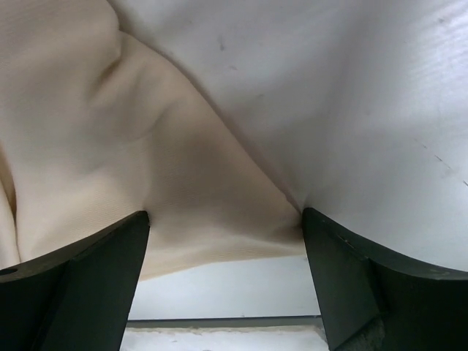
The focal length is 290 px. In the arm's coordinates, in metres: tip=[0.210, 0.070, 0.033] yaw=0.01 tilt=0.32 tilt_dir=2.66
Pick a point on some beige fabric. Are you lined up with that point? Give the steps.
Beige fabric: at (110, 135)
Going straight down, the gripper lands at: (225, 214)
Gap right in the picture: about -0.057 m
Gap up in the picture: about 0.039 m
Picture right, in the arm's axes = (cos(yaw), sin(yaw)) = (cos(0.01), sin(0.01)) = (1.000, 0.010)
Picture up, in the arm's axes = (-sin(yaw), cos(yaw)) = (-0.010, 1.000)
Move = gap right * picture right + gap up * picture up = -0.057 * (1.000, 0.010) + 0.039 * (-0.010, 1.000) = (-0.057, 0.038) m
New position = tip + move = (0.210, 0.070) + (-0.057, 0.038) = (0.153, 0.108) m
Distance to move = sqrt((-0.057)^2 + 0.038^2) = 0.069 m
Lined up (within 0.02 m)? 0.069 >= 0.02, so no
